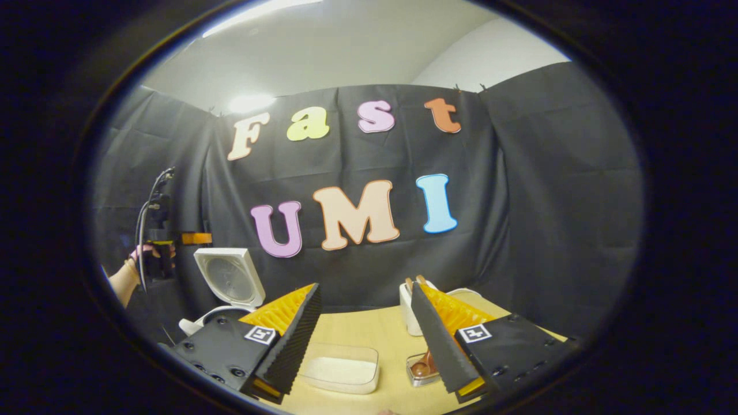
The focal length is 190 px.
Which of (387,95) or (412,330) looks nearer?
(412,330)

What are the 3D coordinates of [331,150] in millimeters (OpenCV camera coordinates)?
(-181, -331, 810)

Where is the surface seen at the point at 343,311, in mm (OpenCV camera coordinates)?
(-126, 551, 775)

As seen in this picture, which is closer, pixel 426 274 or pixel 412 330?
pixel 412 330

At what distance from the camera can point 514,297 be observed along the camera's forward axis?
67.9 cm

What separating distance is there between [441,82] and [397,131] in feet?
3.266

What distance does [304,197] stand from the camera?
800 mm

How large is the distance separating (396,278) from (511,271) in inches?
26.06

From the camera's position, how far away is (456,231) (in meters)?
0.793

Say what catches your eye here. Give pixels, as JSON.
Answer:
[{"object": "spoon", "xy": [409, 282]}, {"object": "holder", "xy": [410, 313]}]

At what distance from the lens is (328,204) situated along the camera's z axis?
0.795 metres

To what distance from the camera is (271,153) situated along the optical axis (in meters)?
0.807

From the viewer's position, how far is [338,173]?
80.4cm

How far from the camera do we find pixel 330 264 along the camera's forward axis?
0.789m

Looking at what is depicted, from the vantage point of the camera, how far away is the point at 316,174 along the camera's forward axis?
2.639 feet

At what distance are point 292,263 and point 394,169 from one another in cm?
68.4

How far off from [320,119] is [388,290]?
3.362 ft

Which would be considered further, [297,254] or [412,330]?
[297,254]
